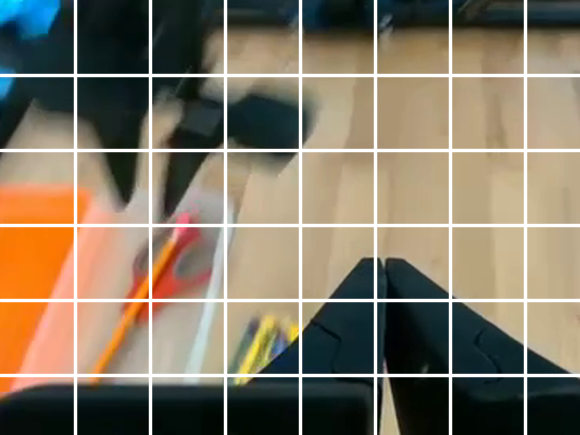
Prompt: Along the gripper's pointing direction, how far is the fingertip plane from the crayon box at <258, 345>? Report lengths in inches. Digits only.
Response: 9.2

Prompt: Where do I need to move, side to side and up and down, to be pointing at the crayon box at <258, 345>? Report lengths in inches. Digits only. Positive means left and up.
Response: [2.7, -7.2]

